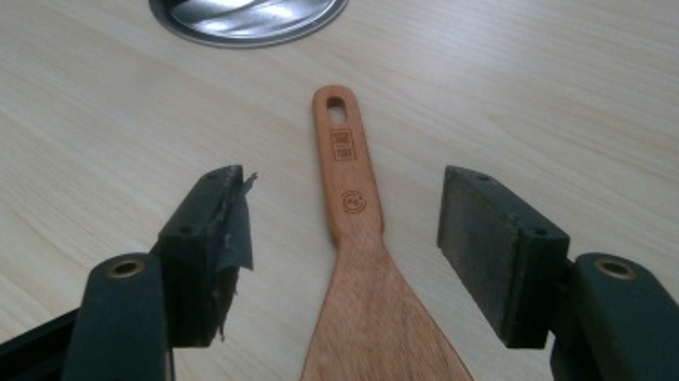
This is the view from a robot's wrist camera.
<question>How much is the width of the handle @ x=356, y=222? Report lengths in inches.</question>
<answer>0.9 inches.</answer>
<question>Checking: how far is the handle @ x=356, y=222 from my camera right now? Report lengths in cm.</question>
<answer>17.2 centimeters.</answer>
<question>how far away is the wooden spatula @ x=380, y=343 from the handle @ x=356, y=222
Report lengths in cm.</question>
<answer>4.9 centimeters.</answer>
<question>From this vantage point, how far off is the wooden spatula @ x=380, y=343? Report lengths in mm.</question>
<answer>147 millimeters.</answer>
